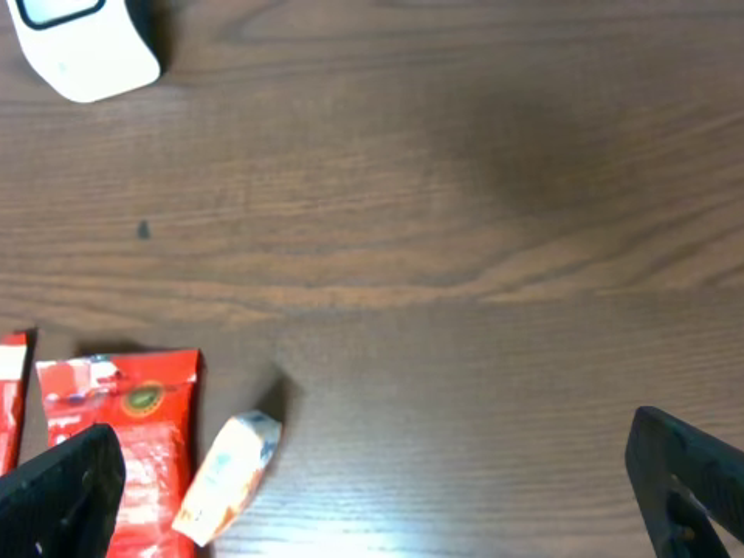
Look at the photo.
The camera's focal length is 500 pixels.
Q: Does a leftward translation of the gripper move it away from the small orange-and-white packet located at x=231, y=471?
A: No.
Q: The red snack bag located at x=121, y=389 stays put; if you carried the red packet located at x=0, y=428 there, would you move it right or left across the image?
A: right
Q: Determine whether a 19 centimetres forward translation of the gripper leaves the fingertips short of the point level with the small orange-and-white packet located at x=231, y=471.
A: No.
